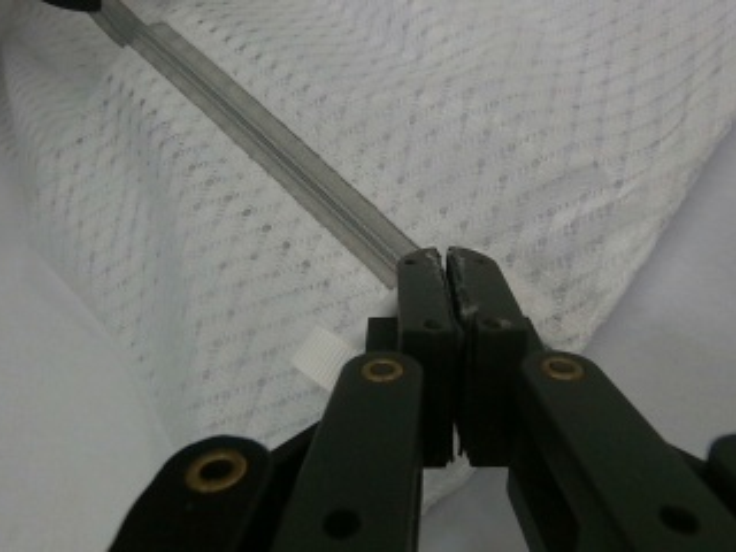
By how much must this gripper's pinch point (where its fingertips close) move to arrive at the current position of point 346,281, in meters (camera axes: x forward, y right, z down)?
(0.004, -0.024, -0.005)

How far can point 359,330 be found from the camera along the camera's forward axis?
4.26 inches

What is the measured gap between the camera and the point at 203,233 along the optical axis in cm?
13.9

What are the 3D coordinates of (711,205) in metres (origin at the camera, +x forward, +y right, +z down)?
(0.104, 0.076, -0.016)

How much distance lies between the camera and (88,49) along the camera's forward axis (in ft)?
0.656

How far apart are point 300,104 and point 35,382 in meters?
0.118

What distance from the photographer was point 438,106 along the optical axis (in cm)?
12.6

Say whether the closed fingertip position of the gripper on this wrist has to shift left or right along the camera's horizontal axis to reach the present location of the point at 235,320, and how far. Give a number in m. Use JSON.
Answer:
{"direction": "left", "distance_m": 0.050}

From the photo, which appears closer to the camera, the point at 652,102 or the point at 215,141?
the point at 652,102

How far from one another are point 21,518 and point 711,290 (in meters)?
0.184

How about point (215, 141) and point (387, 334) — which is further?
point (215, 141)

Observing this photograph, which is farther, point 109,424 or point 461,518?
point 109,424

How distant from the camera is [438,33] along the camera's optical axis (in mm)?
143

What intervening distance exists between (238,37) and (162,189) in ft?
0.198

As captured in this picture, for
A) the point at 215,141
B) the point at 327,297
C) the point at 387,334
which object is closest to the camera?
the point at 387,334

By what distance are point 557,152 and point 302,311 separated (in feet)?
0.219

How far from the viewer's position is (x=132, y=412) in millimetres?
143

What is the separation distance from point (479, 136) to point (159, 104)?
0.112 m

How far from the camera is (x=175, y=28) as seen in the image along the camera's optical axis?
187 mm

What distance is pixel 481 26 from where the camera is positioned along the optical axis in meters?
0.144

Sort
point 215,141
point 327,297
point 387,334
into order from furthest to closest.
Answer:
1. point 215,141
2. point 327,297
3. point 387,334

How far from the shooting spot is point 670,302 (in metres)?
0.100

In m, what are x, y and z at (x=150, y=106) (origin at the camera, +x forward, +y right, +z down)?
(0.172, -0.072, -0.056)

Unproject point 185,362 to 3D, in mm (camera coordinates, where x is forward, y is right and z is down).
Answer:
(123, -43, 21)

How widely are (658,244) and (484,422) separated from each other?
0.063m

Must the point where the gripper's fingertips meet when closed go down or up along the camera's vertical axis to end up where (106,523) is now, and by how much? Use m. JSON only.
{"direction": "down", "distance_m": 0.057}

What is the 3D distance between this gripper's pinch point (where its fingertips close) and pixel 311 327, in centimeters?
3.2
